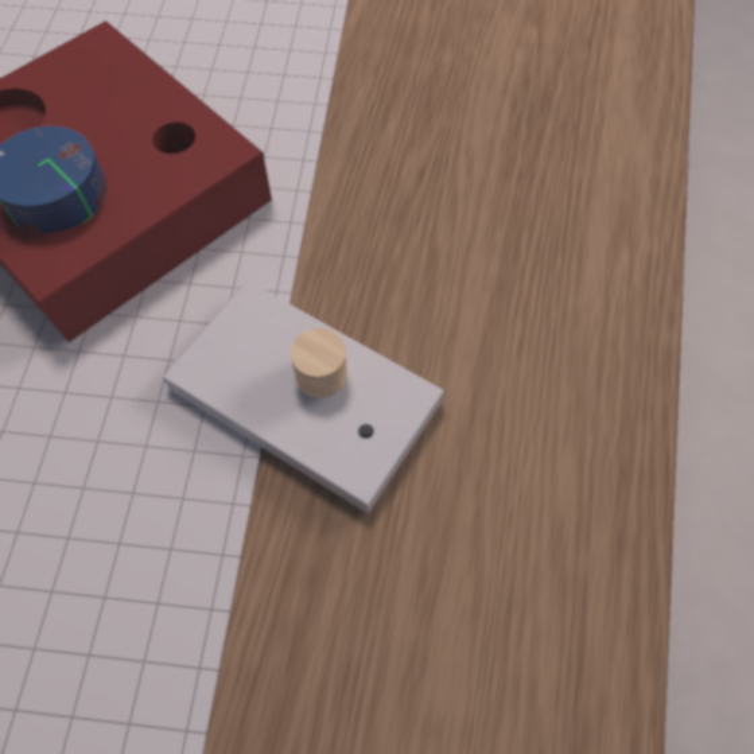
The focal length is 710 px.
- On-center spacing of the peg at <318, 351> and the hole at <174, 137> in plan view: 0.115 m
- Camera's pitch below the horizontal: 63 deg
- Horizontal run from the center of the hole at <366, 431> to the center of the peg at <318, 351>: 0.028 m
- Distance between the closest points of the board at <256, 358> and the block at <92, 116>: 0.031 m
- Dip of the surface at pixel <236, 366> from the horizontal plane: 0 deg
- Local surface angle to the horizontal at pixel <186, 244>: 90 deg
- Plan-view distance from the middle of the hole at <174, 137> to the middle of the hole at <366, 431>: 0.143 m
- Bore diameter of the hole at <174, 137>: 0.018 m
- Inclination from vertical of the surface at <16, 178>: 90 deg
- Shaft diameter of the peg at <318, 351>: 0.019 m
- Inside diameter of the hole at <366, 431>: 0.006 m
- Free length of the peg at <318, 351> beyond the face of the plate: 0.017 m
